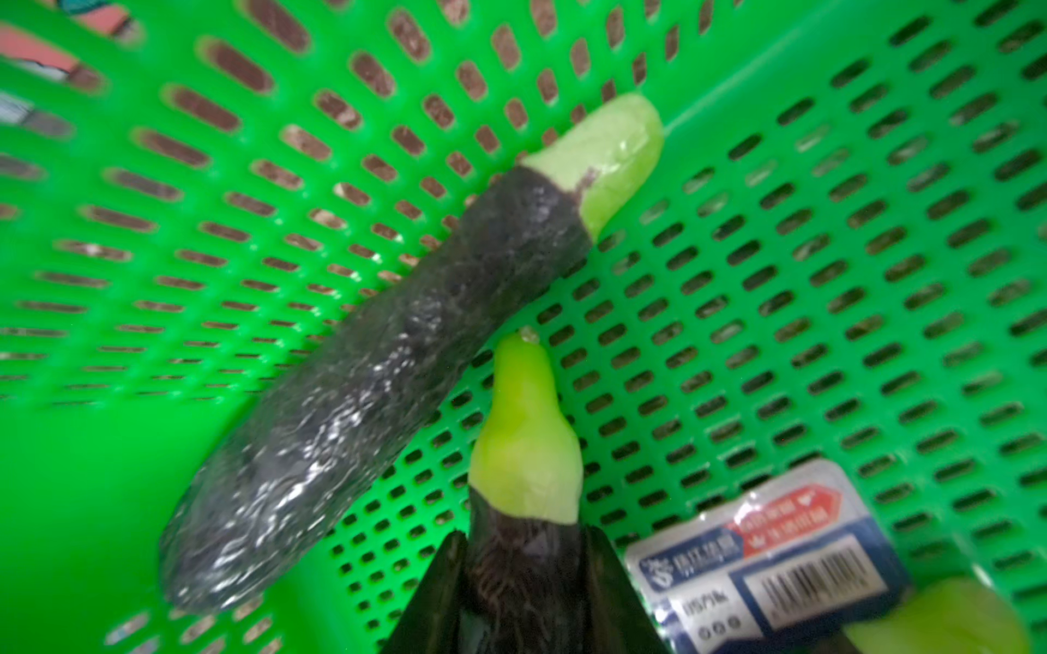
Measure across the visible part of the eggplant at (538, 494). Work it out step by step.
Actual size ≈ 2.3 cm
Opposite edges: (469, 490), (579, 497)
Apparent size = √((579 − 469)² + (497 − 490)²) = 110 px
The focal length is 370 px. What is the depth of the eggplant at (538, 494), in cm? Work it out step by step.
Depth = focal length × actual size / apparent size = 370 × 2.3 / 110 = 7.7 cm
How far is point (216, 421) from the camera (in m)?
0.103
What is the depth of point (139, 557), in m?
0.096
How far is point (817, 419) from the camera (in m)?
0.086
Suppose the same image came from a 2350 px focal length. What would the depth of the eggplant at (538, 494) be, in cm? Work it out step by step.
Depth = focal length × actual size / apparent size = 2350 × 2.3 / 110 = 49.1 cm
